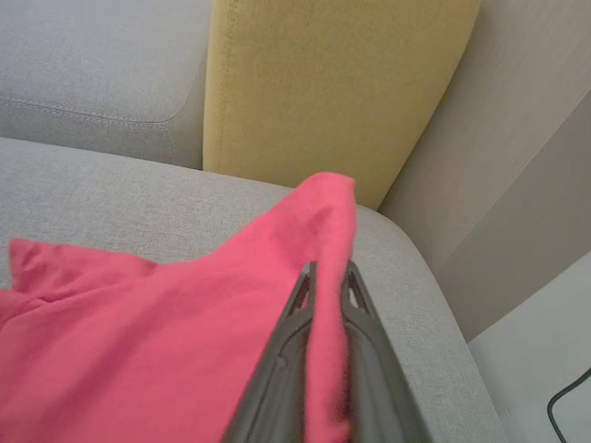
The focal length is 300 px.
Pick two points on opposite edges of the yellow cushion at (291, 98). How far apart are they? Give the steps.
Actual size ≈ 31.1 cm
Edges: (206, 95), (436, 104)
Size in the image = √((436 - 206)² + (104 - 95)²) = 230 px
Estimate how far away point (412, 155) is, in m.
0.494
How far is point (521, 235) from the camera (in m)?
0.392
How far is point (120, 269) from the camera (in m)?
0.170
